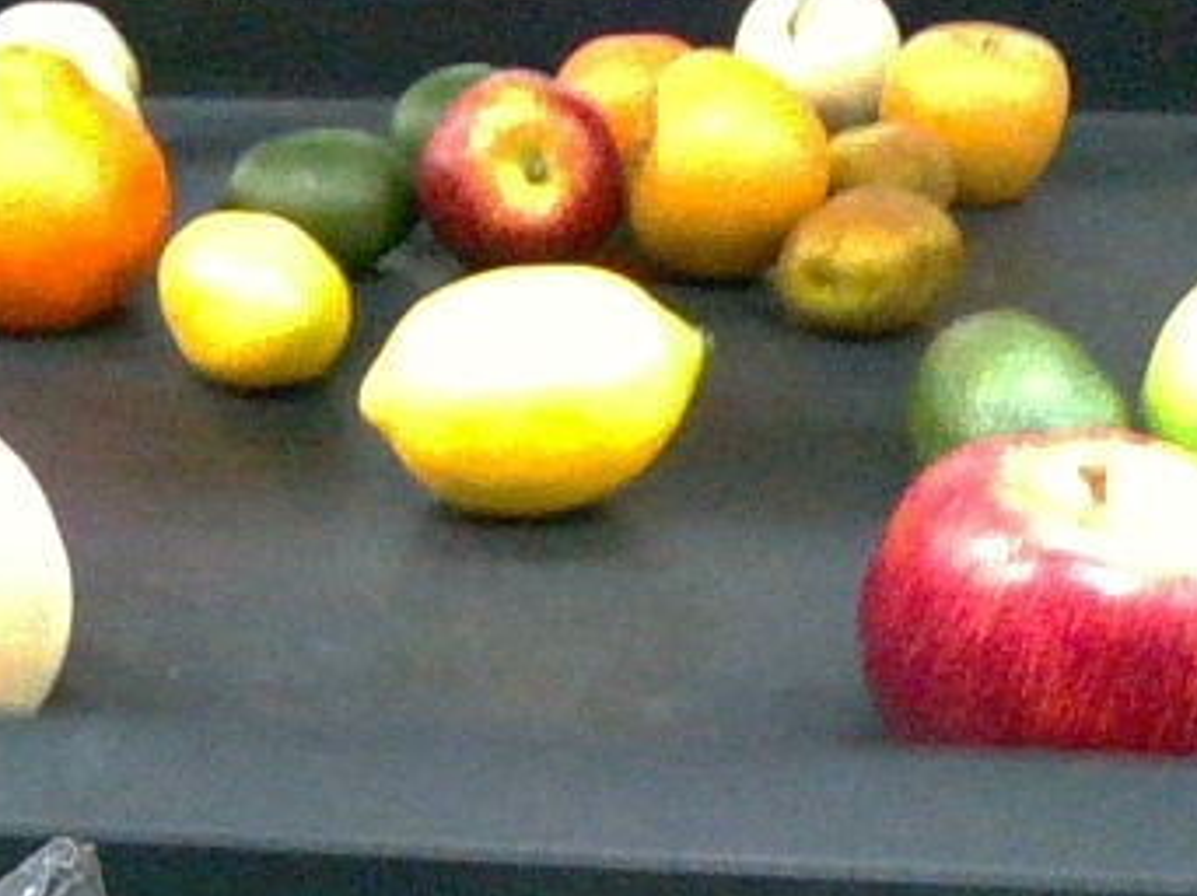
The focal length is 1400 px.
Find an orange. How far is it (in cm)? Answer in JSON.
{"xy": [33, 183], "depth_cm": 47.6}
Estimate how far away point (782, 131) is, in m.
0.530
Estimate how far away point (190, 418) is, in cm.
45.1
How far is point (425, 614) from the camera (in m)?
0.346
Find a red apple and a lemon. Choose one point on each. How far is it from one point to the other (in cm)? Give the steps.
Red apple: pixel (1086, 596), depth ≈ 23.3 cm
Lemon: pixel (533, 390), depth ≈ 36.0 cm
Difference across the image ≈ 10.7 cm
Depth difference = 36.0 - 23.3 = 12.7 cm
Straight-line distance = sqrt(difference across the image^2 + depth difference^2) = sqrt(10.7^2 + 12.7^2) = 16.6 cm
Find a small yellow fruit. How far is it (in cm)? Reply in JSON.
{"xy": [257, 299], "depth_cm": 43.9}
